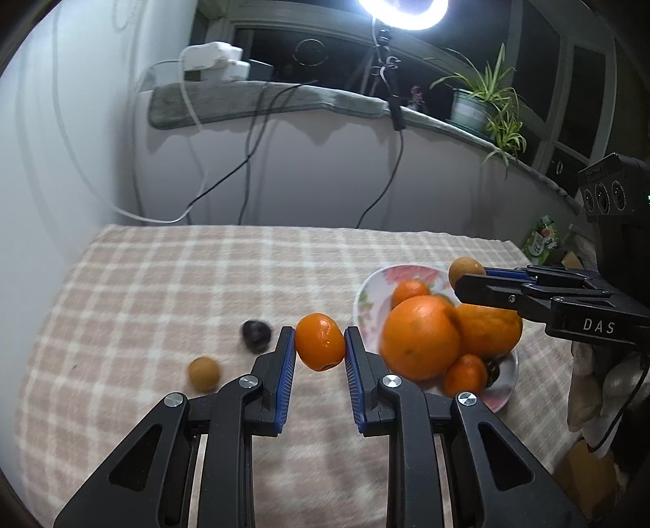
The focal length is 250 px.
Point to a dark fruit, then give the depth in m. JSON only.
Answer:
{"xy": [256, 334], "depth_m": 0.184}

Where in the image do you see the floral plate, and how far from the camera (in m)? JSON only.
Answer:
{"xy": [368, 292], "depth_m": 0.221}

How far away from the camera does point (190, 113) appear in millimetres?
316

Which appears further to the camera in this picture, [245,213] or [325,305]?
[245,213]

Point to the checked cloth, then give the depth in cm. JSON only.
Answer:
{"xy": [203, 275], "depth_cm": 23.9}

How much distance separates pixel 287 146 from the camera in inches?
16.03

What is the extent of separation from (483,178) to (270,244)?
56.1cm

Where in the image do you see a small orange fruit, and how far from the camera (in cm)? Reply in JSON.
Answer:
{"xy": [319, 342], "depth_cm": 10.6}

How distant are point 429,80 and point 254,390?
4.629ft

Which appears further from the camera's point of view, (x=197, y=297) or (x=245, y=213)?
(x=245, y=213)

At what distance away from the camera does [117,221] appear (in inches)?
12.85

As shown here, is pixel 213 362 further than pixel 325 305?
No

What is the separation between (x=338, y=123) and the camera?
0.391 meters

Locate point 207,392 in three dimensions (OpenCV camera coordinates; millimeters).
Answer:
(-82, 89, 153)

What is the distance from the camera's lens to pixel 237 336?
0.197 metres

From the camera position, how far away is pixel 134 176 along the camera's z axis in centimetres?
36.2

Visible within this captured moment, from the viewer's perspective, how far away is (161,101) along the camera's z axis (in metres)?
0.283

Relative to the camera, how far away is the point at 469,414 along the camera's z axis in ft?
0.185

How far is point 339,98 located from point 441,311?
377 millimetres

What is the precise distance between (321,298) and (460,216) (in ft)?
1.730

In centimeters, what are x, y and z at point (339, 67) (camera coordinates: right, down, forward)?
(11.3, -116.9, 109.0)

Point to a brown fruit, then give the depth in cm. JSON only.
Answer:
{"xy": [204, 373], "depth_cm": 14.8}
